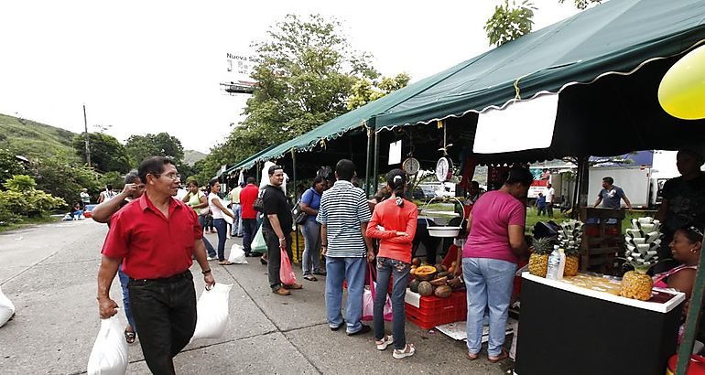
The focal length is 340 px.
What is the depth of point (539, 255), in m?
2.541
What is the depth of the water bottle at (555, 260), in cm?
241.4
